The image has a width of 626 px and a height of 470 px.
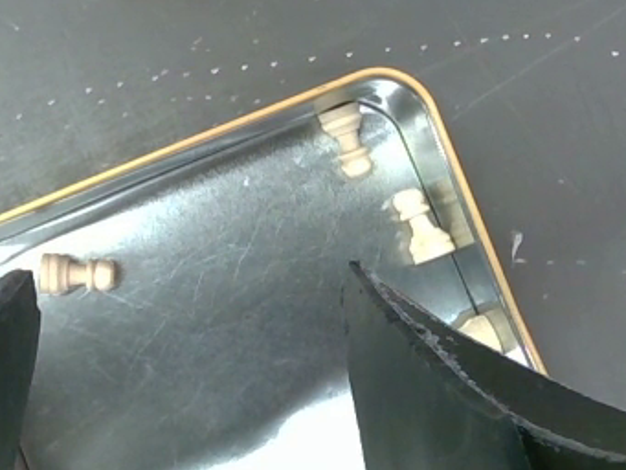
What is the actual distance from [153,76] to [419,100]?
0.357 feet

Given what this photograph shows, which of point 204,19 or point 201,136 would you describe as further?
point 204,19

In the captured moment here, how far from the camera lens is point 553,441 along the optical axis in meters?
0.072

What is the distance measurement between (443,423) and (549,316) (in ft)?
0.703

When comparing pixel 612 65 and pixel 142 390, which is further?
pixel 612 65

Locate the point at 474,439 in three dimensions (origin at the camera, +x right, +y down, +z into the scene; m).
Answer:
(0.018, 0.023, 0.085)

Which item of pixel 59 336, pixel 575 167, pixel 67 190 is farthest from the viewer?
pixel 575 167

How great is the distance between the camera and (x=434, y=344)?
109 mm

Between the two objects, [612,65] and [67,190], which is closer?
[67,190]

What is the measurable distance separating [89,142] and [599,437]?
0.785 feet

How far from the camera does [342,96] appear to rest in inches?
9.98

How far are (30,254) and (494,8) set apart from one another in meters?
0.210

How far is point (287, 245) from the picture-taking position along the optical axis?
0.281 meters

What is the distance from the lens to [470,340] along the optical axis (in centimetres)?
11.2

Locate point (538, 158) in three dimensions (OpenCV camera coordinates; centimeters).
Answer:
(8.8, -3.1, 29.7)

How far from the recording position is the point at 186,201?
27.6 cm

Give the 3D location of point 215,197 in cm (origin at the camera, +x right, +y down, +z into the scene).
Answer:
(-3.8, -1.5, 27.8)

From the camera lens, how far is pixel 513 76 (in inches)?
11.70

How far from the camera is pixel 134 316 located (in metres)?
0.273

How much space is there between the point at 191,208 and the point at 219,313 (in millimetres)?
42

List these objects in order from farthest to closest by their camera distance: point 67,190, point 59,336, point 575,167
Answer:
point 575,167 → point 59,336 → point 67,190

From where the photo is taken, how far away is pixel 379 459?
126mm

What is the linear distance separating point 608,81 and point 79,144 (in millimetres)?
213
